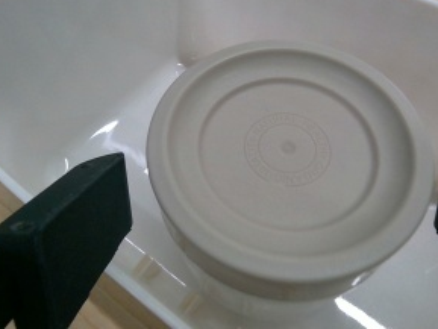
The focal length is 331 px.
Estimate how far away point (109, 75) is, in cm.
18.5
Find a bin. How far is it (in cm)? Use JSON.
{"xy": [46, 56], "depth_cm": 14.9}
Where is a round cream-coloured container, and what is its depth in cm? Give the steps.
Pixel: (288, 170)
Edge pixels: (188, 69), (381, 262)
Span in pixels = sqrt((381 - 188)^2 + (262 - 69)^2) = 273 px
Physical span: about 7.7 cm
Distance = focal length * physical span / span in pixels = 331 * 7.7 / 273 = 9.3 cm
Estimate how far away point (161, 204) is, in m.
0.08
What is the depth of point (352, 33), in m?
0.16
